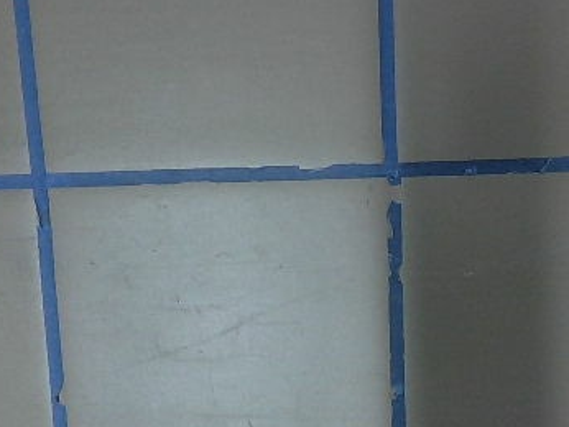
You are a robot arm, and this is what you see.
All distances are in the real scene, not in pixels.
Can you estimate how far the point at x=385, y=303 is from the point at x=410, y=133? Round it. 12 centimeters
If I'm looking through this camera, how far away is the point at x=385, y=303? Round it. 52 centimeters
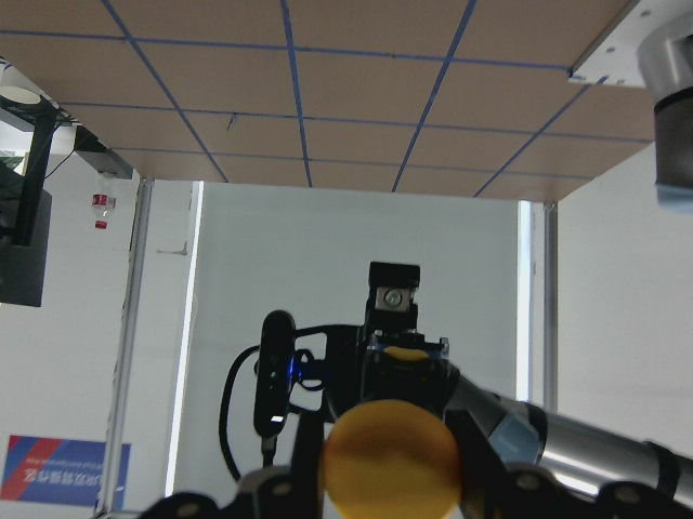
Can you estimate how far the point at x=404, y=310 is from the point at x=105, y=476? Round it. 134 centimeters
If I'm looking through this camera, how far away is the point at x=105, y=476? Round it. 131 centimeters
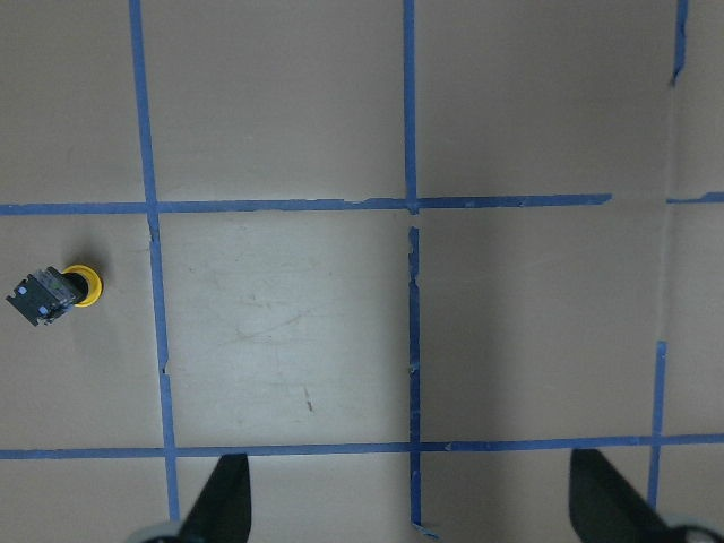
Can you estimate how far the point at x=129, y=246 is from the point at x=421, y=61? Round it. 31 centimeters
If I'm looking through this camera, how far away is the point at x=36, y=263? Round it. 49 centimeters
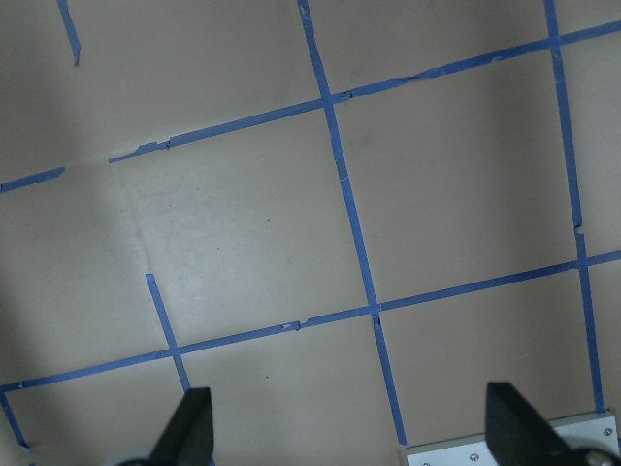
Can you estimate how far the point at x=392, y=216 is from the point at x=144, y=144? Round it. 28 centimeters
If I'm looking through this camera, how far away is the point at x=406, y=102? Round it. 47 centimeters
